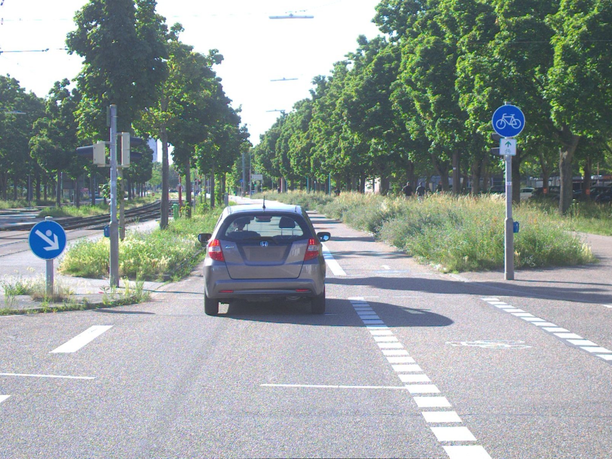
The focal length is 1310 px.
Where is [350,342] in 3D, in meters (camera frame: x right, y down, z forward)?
(0.50, 1.25, 14.60)

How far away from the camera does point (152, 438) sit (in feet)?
28.9

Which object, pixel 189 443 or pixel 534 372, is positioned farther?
pixel 534 372

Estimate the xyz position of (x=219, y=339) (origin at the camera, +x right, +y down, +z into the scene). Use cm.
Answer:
(-97, 123, 1473)

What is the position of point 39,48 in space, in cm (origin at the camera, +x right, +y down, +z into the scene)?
(-757, -512, 3735)

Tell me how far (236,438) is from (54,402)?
2.15 m

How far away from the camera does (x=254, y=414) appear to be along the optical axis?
31.8 feet

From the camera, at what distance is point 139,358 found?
42.9 ft

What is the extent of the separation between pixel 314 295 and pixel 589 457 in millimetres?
9087

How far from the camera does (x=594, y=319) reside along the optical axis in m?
17.3

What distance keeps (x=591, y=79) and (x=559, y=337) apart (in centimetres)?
2438

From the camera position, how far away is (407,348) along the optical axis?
45.6 ft

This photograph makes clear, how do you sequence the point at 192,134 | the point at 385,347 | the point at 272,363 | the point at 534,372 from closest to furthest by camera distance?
1. the point at 534,372
2. the point at 272,363
3. the point at 385,347
4. the point at 192,134

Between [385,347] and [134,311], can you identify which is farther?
[134,311]

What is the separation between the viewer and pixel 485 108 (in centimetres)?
4992

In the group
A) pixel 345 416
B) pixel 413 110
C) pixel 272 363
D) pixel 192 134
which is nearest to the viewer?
pixel 345 416

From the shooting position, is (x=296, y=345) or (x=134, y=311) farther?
(x=134, y=311)

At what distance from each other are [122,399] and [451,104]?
49.5 meters

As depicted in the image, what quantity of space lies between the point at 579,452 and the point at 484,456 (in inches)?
23.9

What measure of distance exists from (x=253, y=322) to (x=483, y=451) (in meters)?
8.84

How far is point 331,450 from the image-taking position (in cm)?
832

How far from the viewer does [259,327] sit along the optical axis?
16219mm

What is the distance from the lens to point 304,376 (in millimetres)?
11760
